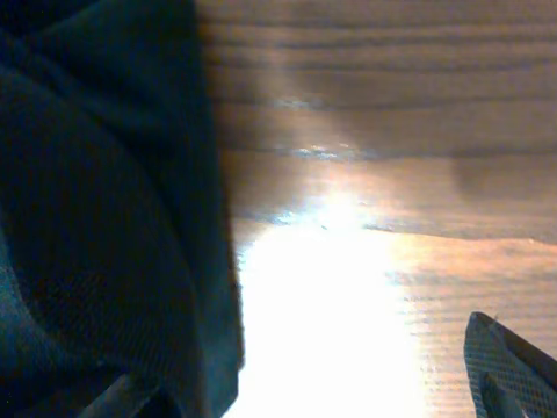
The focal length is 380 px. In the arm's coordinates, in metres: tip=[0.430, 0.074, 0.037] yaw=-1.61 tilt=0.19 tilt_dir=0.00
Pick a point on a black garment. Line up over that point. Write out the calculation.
Black garment: at (95, 289)
Spot straight below the gripper: (327, 271)
Error right in the picture ≈ -0.050 m
Error up in the picture ≈ 0.019 m (as if seen from straight overhead; perspective puts the point's pixel below the landing spot)
Picture right, in the arm's axes = (cos(yaw), sin(yaw)) = (cos(-1.61), sin(-1.61)) = (-0.039, -0.999)
Picture up, in the arm's axes = (-sin(yaw), cos(yaw)) = (0.999, -0.039)
Move = error right * picture right + error up * picture up = -0.050 * (-0.039, -0.999) + 0.019 * (0.999, -0.039) = (0.021, 0.049) m
Target = tip + move = (0.430, 0.074) + (0.021, 0.049) = (0.451, 0.123) m
Length of the move = sqrt(0.021^2 + 0.049^2) = 0.053 m
Already lined up (within 0.02 m)? 0.053 >= 0.02, so no
